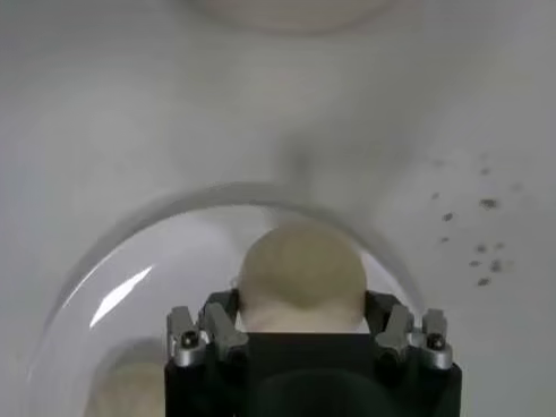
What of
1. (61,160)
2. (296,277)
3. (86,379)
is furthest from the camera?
(61,160)

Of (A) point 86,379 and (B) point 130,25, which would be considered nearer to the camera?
(A) point 86,379

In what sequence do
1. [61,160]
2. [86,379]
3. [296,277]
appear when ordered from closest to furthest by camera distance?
[296,277]
[86,379]
[61,160]

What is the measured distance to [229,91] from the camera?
345 mm

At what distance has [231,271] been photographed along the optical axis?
0.315 metres

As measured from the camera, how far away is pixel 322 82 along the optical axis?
13.73 inches

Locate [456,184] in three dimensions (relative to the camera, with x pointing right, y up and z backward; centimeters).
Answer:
(16.6, 2.2, -34.0)

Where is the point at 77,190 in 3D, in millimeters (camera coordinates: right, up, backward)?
(-177, 15, -328)

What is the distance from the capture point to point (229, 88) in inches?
13.58

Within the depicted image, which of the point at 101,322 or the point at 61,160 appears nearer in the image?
the point at 101,322

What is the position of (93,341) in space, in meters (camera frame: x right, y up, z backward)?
(-0.149, -0.108, -0.299)

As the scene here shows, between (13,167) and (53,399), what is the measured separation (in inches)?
7.85

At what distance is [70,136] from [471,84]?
0.378 metres

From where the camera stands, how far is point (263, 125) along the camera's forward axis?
0.342m

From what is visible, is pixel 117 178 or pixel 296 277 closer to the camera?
pixel 296 277

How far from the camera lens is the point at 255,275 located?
0.217 meters

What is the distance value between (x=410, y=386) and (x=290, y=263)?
0.316ft

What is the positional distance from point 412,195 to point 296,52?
17.3cm

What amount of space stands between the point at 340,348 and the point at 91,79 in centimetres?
32.5

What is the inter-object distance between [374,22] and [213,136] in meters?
0.192

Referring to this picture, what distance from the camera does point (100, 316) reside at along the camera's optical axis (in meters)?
0.300

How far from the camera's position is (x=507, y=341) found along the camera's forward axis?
1.062ft

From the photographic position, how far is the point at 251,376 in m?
0.139
